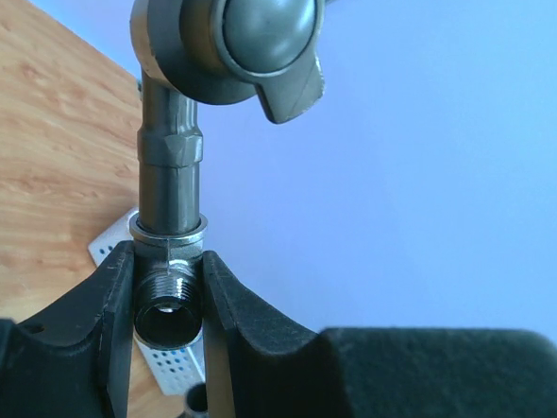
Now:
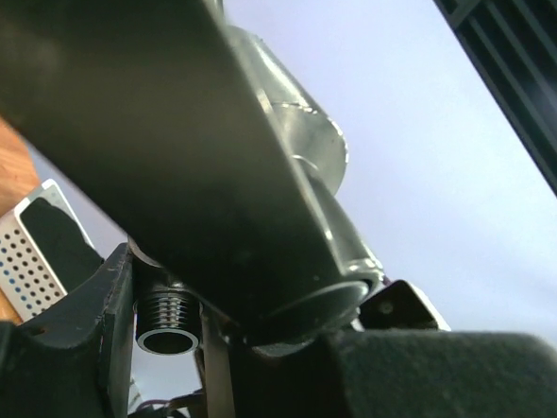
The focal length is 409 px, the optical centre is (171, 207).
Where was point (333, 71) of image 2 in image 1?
[522, 75]
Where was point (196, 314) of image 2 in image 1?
moved
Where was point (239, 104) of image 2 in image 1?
moved
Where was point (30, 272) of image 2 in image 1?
hidden
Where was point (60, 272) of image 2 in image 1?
hidden
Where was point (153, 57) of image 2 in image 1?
moved
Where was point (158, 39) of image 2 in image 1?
moved
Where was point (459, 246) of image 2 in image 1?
out of view
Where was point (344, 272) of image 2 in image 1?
moved
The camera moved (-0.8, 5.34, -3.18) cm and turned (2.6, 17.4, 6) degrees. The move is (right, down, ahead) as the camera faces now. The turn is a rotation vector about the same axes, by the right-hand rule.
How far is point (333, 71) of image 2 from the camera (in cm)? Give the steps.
Match in image 1: (522, 75)
Lens distortion: too large to triangulate
Depth by eye ≈ 88.3 cm
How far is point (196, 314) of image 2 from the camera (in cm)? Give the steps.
Match in image 1: it moved, so can't triangulate
Depth by eye ≈ 12.0 cm
